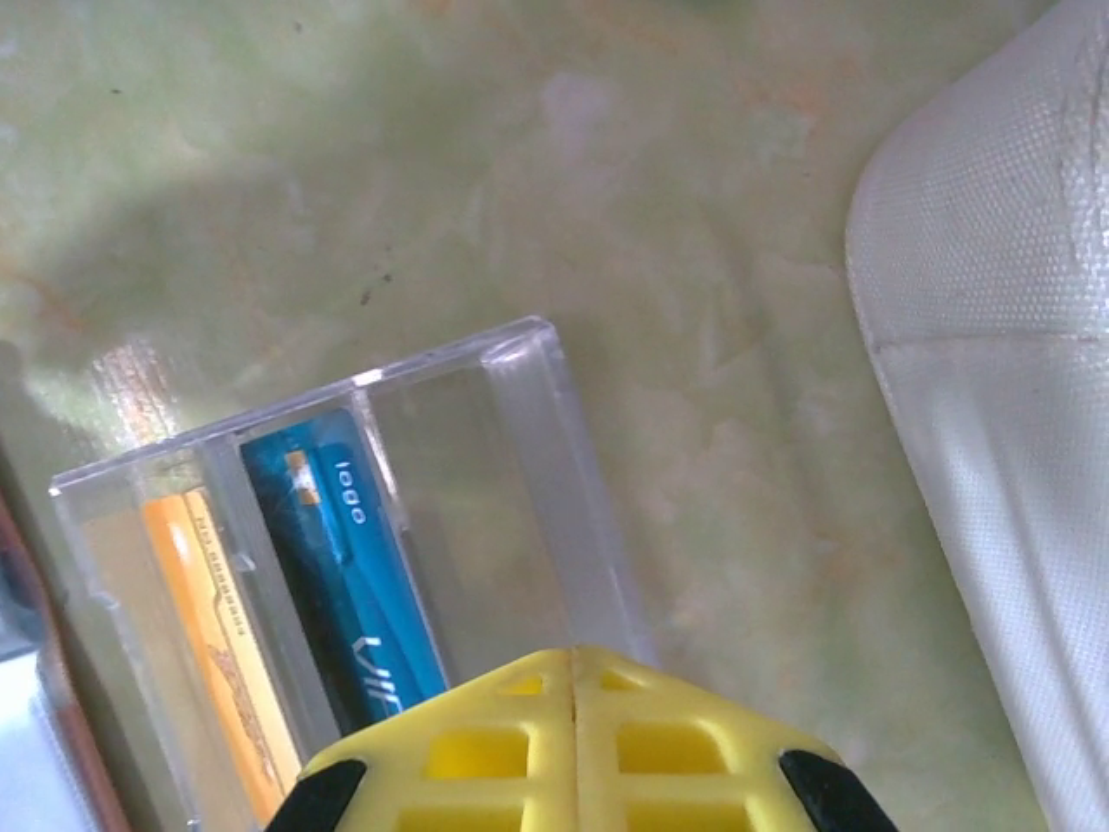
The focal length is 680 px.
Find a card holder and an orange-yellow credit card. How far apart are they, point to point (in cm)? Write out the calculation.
Card holder: at (330, 555), depth ≈ 12.8 cm
Orange-yellow credit card: at (236, 676), depth ≈ 13.8 cm
Gap across the image ≈ 3.6 cm
Depth gap = 13.8 − 12.8 = 1.0 cm
Distance = √(gap across the image² + depth gap²) = √(3.6² + 1.0²) = 3.7 cm
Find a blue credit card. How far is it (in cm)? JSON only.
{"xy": [309, 468], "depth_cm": 12.5}
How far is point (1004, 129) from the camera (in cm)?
10.2
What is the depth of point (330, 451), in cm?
12.3
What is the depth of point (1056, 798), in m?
0.161
